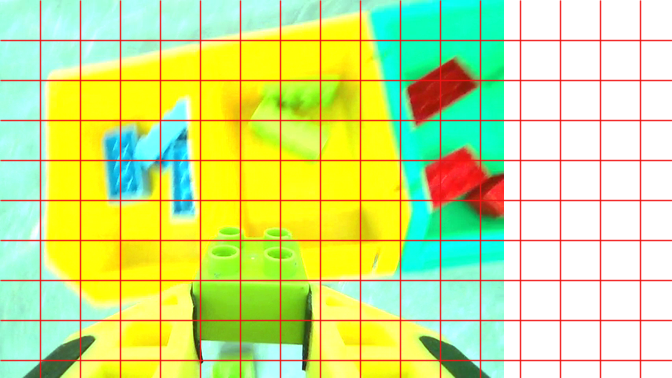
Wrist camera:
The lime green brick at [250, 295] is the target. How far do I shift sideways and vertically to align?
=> Left: 0.2 centimeters; up: 1.0 centimeters
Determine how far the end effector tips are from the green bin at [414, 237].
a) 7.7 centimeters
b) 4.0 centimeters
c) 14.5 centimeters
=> c
